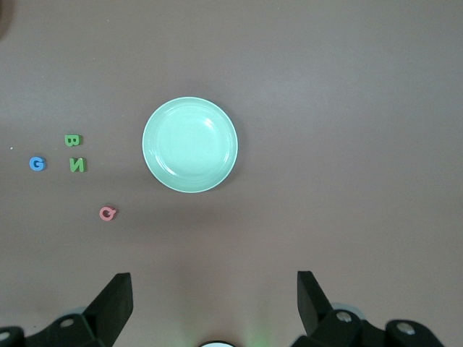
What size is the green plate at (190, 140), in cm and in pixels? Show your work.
Actual size ≈ 19.7 cm
Edges: (155, 110), (223, 178)
Apparent size = sqrt((223 - 155)^2 + (178 - 110)^2) = 96 px
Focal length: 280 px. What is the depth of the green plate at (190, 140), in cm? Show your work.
Distance = focal length * actual size / apparent size = 280 * 19.7 / 96 = 57.5 cm
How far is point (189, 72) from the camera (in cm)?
58.0
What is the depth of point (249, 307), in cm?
66.6
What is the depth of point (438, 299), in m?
0.64
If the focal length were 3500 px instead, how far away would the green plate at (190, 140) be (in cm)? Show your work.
Distance = focal length * actual size / apparent size = 3500 * 19.7 / 96 = 718.2 cm
